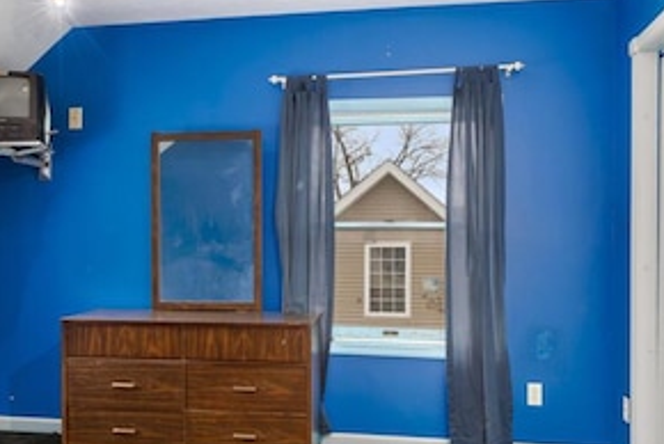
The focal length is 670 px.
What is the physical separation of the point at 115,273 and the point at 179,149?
2.84ft

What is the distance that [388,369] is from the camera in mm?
3874

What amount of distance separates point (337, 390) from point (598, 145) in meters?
2.00

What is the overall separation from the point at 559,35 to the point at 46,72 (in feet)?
10.1

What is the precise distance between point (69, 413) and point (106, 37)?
7.50 feet

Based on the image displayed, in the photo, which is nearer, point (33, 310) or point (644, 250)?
point (644, 250)

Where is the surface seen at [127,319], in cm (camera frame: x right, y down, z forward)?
(-110, 52, 351)

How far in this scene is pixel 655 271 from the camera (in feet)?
10.8

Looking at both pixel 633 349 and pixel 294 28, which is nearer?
pixel 633 349

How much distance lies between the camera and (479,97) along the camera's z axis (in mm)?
3800

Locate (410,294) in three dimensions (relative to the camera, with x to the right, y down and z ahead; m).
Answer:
(0.46, 0.43, 4.00)

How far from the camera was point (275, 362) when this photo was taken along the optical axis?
336cm

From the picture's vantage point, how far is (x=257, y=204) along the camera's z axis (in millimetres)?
3945

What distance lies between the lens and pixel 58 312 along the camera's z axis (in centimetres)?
412

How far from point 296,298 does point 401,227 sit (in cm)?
76

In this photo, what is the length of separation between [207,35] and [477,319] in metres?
2.31

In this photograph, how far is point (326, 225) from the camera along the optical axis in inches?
151

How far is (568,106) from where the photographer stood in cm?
383

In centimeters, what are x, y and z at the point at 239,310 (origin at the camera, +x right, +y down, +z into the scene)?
(-55, 52, 389)

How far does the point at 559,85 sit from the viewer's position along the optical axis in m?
3.84

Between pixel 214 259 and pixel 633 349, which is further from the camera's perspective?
pixel 214 259
